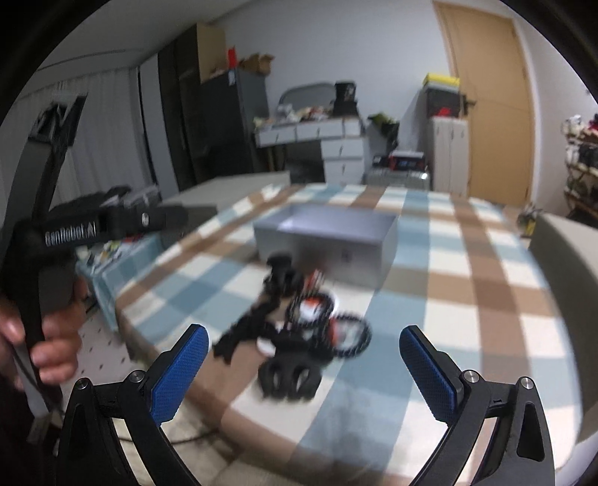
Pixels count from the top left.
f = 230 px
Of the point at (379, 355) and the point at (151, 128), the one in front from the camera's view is the point at (379, 355).
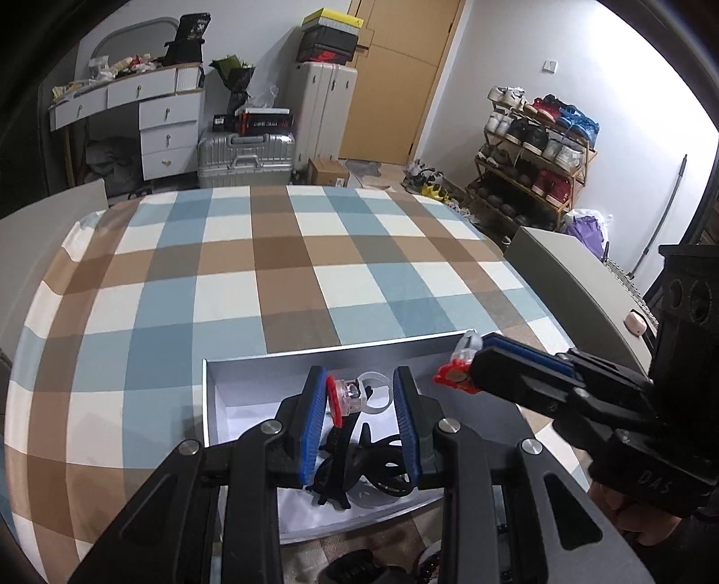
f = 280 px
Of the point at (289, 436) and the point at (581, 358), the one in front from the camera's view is the point at (289, 436).
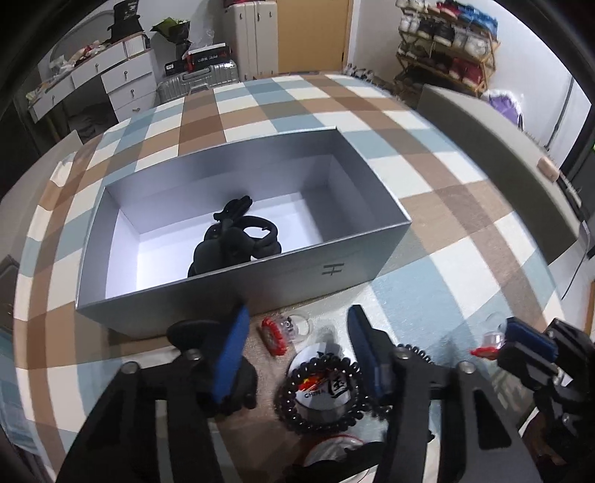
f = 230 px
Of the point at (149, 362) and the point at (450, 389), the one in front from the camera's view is the point at (450, 389).
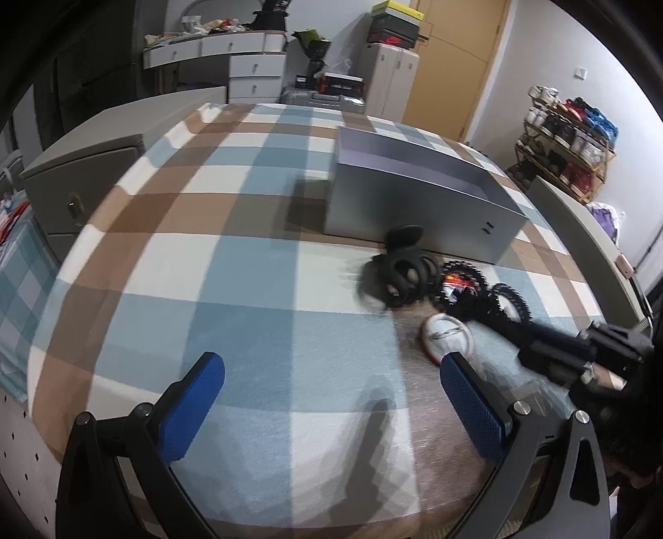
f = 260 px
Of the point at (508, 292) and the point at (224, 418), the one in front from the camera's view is the point at (224, 418).
